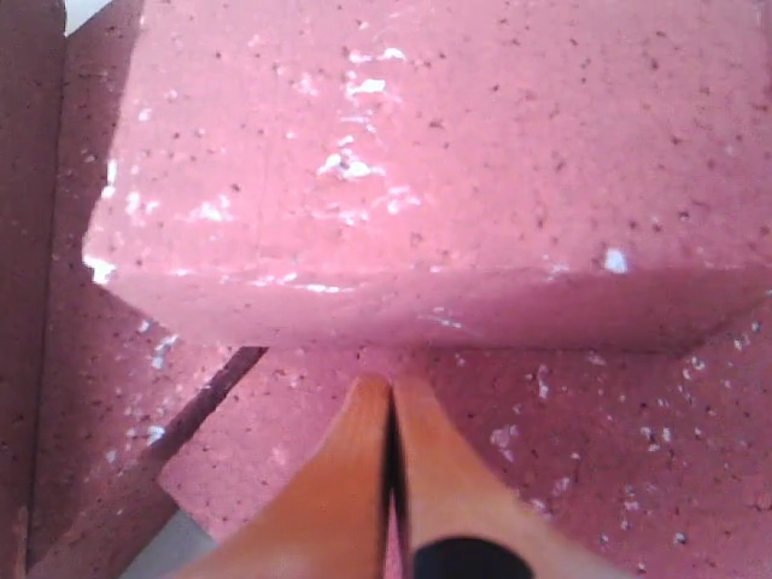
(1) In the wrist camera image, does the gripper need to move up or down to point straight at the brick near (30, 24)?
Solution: Up.
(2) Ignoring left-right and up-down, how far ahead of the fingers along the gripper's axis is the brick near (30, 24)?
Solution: 8.8 cm.
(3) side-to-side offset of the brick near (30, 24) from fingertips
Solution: Left by 10.5 cm.
